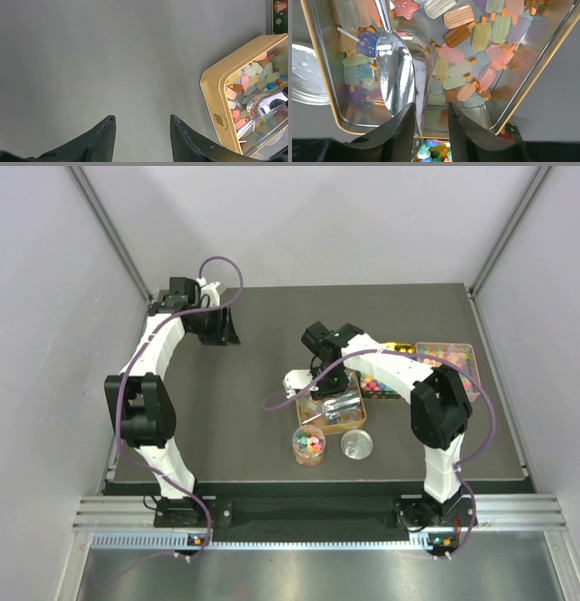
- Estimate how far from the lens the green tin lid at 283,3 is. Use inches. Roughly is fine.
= 14
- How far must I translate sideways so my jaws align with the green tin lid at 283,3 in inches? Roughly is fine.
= 10 to the right
